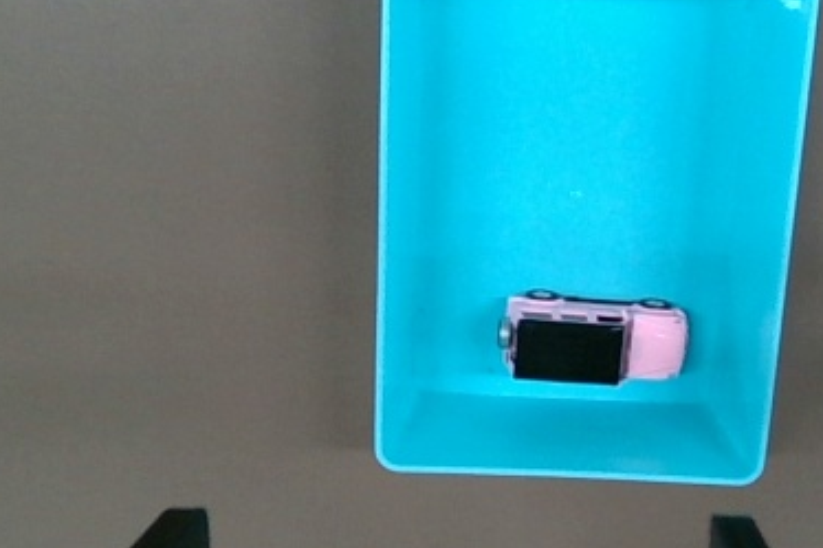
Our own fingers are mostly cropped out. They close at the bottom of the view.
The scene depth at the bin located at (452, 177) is 585 mm.
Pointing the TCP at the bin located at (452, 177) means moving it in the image up.
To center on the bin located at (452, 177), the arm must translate left.
